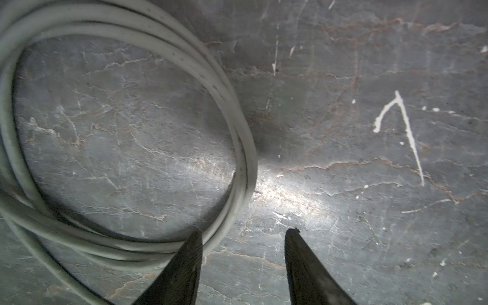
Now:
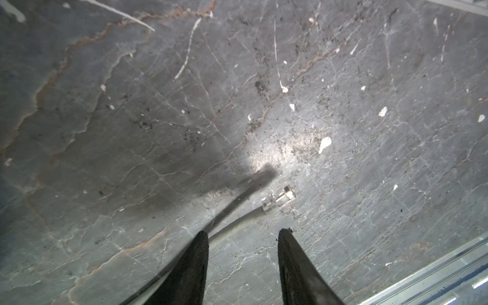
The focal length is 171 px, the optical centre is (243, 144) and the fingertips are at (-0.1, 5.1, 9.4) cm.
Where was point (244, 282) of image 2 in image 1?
out of view
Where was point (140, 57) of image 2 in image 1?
[400, 190]
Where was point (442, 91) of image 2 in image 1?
out of view
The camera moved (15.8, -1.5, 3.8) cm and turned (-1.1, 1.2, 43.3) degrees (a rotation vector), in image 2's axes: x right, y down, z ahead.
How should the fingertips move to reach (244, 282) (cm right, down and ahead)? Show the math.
Match in image 1: out of view, so can't triangulate
Depth by eye ≈ 14.8 cm
Right of the camera ≈ 0.1 cm
Down from the camera ≈ 11.2 cm
From the fingertips = (right, down, depth) - fingertips = (0.1, 11.2, 14.8) - (-0.1, 5.1, 9.4) = (0.2, 6.1, 5.4) cm
Would the fingertips close on that exact spot? no
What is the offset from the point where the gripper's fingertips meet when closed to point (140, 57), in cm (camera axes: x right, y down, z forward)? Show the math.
Match in image 1: (400, 190)
Lens distortion: small
Corrected for the turn = (400, 190) rotated by (1.1, -1.2, -43.3) degrees = (382, 69)
Disparity in x = 382 - 140 = 242 px
Pixels from centre = 382 - 243 = 139 px
Depth = (focal length * move right - pixels from centre * move ahead) / disparity = (171 * 15.8 - 139 * 3.8) / 242 = (2701.8 - 528.2) / 242 = 2173.6 / 242 = 9.0 cm
Right of the camera ≈ -5.4 cm
Down from the camera ≈ -4.3 cm
From the fingertips = (right, down, depth) - fingertips = (-5.4, -4.3, 9.0) - (-0.1, 5.1, 9.4) = (-5.3, -9.4, -0.4) cm
Would the fingertips close on that exact spot? no
